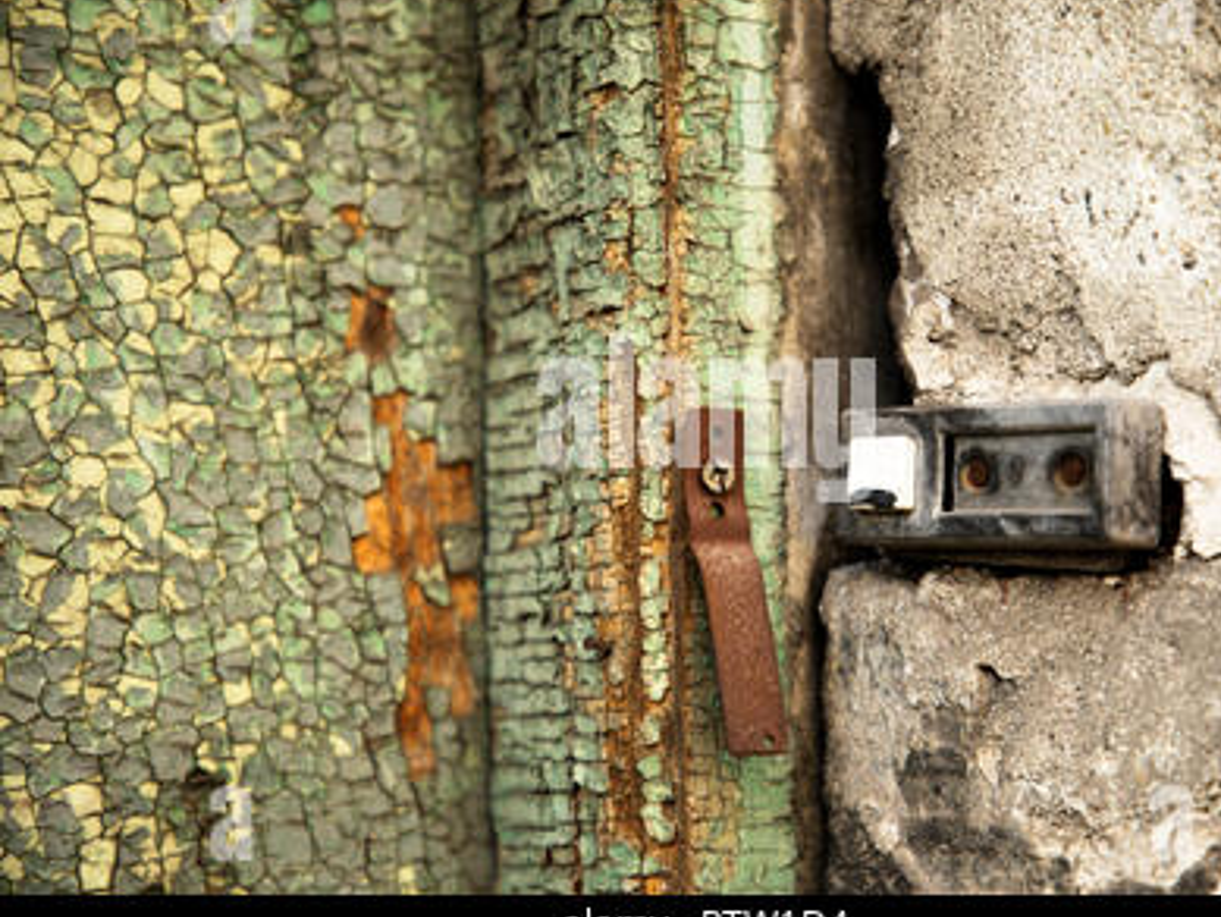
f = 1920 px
The metal latch at [732, 582] — how wide is it in reality? (in cm)
Answer: 1.4 cm
How long is the metal latch at [732, 582] in reality?
[A] 3.9 cm [B] 8.3 cm
Answer: B
If I'm looking through this camera, how far away is the metal latch at [732, 582]?
[A] 45.5 cm [B] 24.6 cm [C] 84.1 cm
Answer: A
